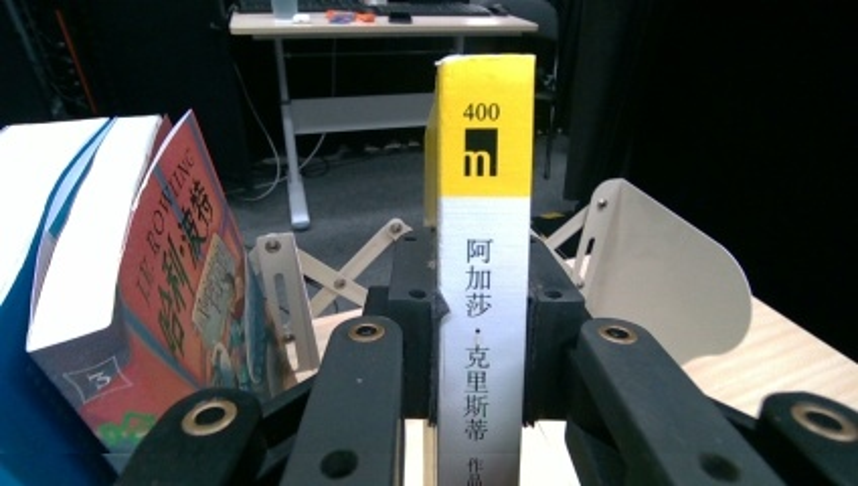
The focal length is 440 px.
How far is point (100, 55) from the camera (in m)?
1.518
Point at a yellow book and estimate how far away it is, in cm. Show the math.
Pixel: (480, 124)
Opposite edges: (438, 269), (527, 269)
Size in pixels = 527 - 438 = 89 px
Real size ≈ 1.6 cm
Depth = focal length × real size / size in pixels = 440 × 1.6 / 89 = 7.9 cm
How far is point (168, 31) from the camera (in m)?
1.447
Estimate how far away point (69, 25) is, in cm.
146.6
